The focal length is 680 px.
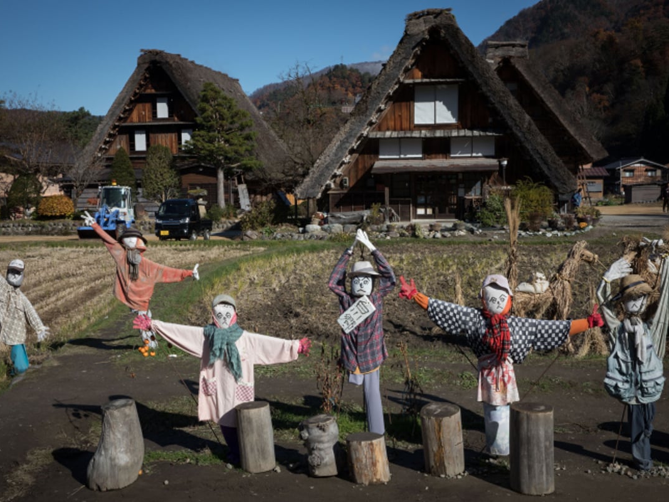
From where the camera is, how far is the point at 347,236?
69.6ft

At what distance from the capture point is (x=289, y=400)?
7.43 metres

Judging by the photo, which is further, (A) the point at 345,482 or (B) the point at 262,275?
(B) the point at 262,275

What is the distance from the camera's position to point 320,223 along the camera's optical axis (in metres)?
24.1

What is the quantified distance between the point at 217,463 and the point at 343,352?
144 centimetres

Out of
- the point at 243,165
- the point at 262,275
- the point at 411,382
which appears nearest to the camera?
the point at 411,382

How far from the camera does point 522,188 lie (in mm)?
22598

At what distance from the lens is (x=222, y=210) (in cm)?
3072

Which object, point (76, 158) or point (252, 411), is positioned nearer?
point (252, 411)

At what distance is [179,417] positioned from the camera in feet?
23.0

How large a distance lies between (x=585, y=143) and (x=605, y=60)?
174 feet

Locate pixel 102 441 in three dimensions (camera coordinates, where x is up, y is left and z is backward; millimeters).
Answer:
(-1511, 1843, -5363)

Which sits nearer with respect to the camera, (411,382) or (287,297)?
(411,382)

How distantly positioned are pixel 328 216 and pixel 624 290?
1857cm

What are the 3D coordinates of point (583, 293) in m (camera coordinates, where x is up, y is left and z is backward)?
(-0.75, -4.40, -12.07)

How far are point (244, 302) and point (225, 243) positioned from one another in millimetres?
10170

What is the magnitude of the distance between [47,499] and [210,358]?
1.65 metres

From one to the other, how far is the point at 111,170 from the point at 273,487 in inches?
1193

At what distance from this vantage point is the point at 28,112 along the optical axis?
136 ft

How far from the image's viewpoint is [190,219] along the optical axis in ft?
79.9

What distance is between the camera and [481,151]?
25.8 metres

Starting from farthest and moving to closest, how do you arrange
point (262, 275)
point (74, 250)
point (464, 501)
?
point (74, 250) > point (262, 275) > point (464, 501)

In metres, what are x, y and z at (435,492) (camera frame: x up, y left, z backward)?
(-1.82, -0.76, -5.13)
